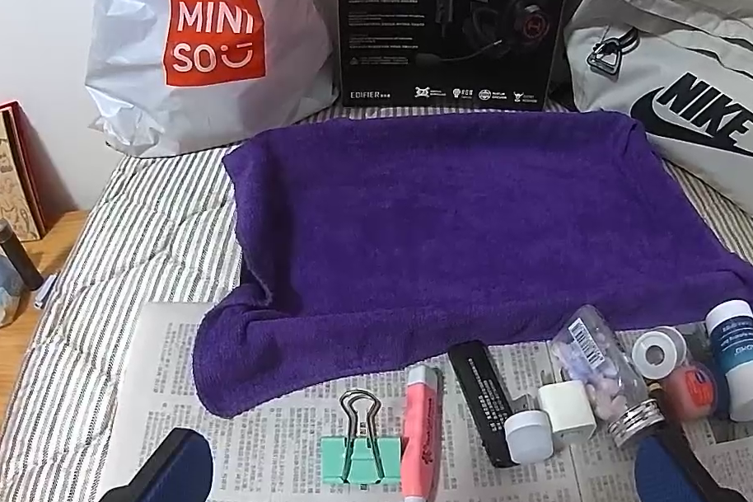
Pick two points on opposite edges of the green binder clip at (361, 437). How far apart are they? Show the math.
True size ≈ 3.9 cm
Endpoints: (325, 437), (395, 437)
Apparent size = 395 - 325 = 70 px
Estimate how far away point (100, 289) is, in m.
0.33
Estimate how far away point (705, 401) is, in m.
0.27
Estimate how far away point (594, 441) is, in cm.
27.2
